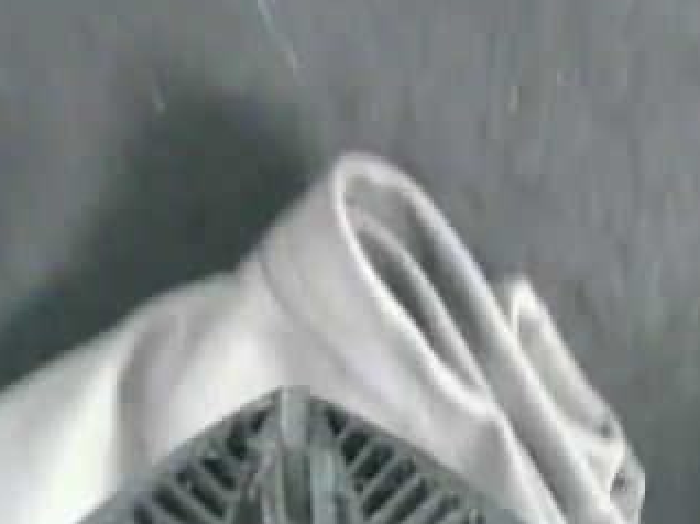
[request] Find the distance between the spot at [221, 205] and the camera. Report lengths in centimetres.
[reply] 20.0
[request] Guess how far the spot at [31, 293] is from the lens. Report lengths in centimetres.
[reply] 20.7
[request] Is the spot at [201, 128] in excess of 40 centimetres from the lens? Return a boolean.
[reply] false
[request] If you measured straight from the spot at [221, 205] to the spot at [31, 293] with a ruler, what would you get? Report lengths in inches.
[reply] 1.7
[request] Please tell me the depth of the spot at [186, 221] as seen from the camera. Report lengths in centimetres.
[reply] 20.2
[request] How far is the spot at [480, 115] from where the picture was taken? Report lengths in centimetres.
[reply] 19.3
